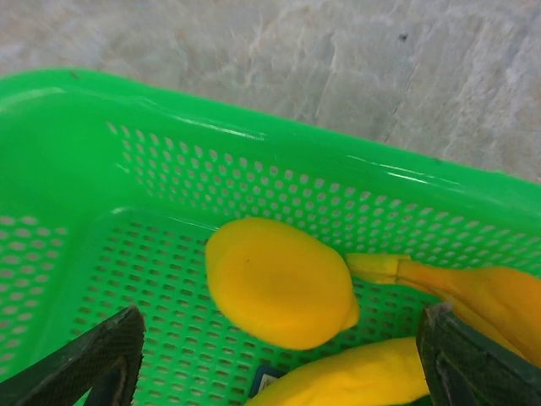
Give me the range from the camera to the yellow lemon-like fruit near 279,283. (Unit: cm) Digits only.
15.9
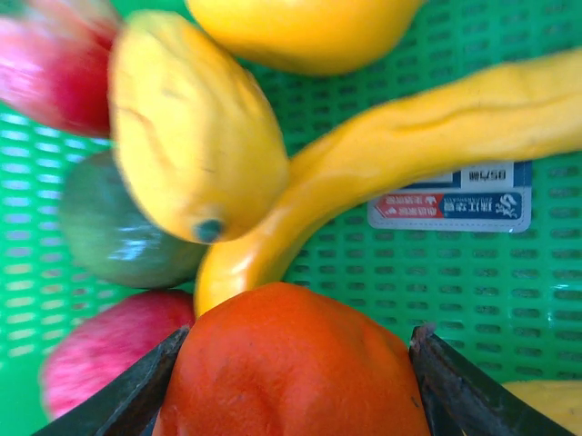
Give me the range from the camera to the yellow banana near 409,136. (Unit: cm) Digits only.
10.9
